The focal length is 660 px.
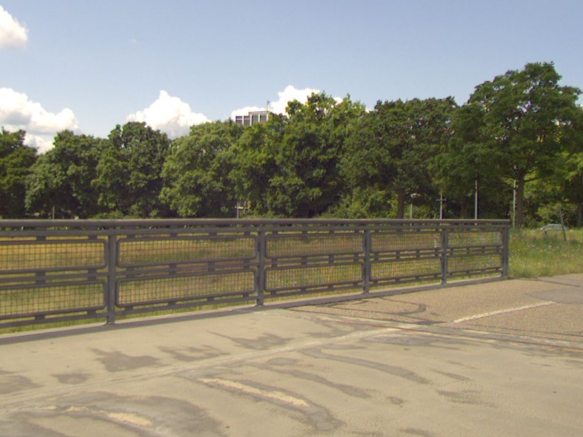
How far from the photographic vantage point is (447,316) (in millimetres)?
8197

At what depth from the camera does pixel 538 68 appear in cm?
4116

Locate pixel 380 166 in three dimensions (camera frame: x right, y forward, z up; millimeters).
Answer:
(6461, 49932, 3724)

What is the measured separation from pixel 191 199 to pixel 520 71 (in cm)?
3248

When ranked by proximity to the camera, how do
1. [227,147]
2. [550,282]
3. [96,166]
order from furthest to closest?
[96,166] → [227,147] → [550,282]

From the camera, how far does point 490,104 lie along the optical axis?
42.3 m

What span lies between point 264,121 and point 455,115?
55.4 ft

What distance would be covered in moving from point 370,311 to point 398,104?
4426 cm

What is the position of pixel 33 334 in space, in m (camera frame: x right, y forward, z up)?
(-8.04, 19.65, -3.47)

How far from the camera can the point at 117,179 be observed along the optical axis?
73.4 m

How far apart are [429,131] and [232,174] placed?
59.5ft

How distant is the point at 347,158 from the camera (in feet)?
171

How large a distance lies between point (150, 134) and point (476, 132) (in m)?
43.3

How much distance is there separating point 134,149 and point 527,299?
66.8 meters

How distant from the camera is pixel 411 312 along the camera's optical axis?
818 cm

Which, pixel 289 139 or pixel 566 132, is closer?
pixel 566 132

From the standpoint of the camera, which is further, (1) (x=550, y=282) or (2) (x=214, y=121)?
(2) (x=214, y=121)

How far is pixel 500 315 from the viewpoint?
8.39 meters

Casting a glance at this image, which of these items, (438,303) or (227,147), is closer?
(438,303)

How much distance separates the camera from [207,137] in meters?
64.4

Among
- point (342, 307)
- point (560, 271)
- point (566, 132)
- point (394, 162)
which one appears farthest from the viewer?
point (394, 162)

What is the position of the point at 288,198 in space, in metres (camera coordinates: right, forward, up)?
(-0.38, 56.38, 1.68)

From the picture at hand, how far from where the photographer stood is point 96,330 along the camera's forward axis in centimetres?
1584
